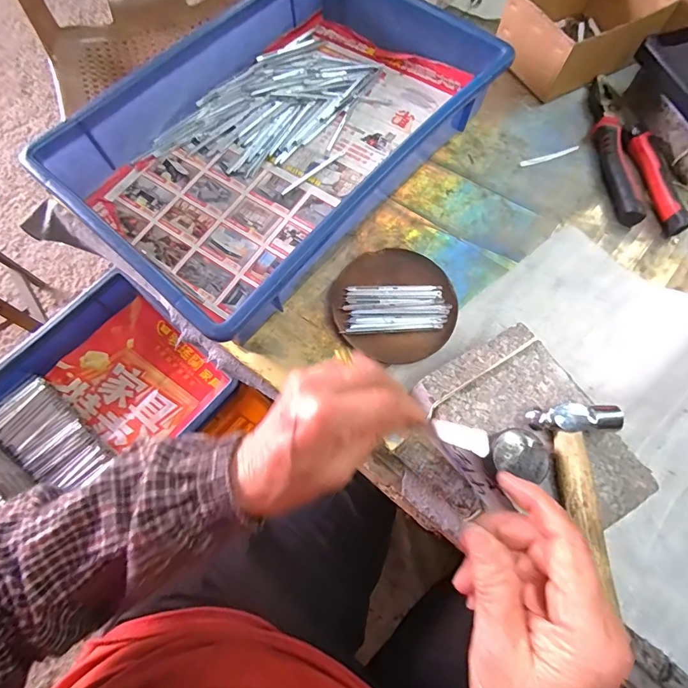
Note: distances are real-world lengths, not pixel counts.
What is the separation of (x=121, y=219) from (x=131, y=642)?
388 mm

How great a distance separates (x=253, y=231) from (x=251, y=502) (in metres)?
0.28

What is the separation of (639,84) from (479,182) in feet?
0.72

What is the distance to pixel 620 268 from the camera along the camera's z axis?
0.41 metres

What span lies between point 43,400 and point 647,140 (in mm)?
861

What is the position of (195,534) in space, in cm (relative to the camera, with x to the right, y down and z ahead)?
(-8.7, 11.1, 24.4)

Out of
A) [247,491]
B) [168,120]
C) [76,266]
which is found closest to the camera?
[247,491]

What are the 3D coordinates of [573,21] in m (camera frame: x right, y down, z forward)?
(0.297, -0.419, 0.524)

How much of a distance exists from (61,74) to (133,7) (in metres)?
0.18

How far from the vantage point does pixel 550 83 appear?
0.46 metres

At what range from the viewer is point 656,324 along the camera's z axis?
15.03 inches

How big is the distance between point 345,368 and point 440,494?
0.16 m

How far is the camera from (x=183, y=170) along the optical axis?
454 millimetres

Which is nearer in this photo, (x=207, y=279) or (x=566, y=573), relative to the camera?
(x=566, y=573)

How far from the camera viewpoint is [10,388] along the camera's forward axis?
617 millimetres

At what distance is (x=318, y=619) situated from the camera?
394 mm

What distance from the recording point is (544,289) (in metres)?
0.41

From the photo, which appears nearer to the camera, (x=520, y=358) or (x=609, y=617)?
(x=609, y=617)

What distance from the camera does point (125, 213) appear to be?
0.43 metres

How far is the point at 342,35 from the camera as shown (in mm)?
525

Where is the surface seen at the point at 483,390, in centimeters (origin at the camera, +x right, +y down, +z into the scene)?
(10.5, 3.5, 31.7)

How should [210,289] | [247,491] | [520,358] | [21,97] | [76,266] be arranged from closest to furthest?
1. [247,491]
2. [520,358]
3. [210,289]
4. [76,266]
5. [21,97]

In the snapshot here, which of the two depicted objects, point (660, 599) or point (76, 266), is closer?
point (660, 599)
